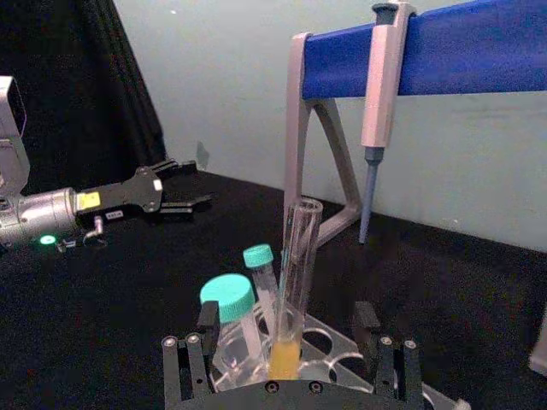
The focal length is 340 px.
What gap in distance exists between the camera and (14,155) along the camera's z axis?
309 mm

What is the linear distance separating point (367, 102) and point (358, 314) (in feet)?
0.685

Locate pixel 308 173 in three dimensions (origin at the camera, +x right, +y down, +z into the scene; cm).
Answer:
(6.8, -5.8, 62.7)

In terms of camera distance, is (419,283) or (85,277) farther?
(85,277)

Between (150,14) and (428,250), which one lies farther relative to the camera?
(150,14)

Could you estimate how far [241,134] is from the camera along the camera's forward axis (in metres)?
0.730

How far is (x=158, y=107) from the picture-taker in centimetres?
95.0

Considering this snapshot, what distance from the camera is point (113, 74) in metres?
0.897

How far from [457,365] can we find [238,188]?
548mm

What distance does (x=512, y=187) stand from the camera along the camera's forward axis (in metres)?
0.386

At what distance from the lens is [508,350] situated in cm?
27.7

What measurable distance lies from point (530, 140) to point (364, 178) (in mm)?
222

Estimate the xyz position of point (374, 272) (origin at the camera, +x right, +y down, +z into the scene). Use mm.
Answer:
(124, 80, 403)

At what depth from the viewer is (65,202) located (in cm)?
36.7

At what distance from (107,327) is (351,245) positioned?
12.71 inches

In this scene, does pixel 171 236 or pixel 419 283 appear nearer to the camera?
pixel 419 283

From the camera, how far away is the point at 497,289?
34.0 cm

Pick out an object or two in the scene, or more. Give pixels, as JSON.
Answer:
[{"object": "test tube", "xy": [299, 248]}]
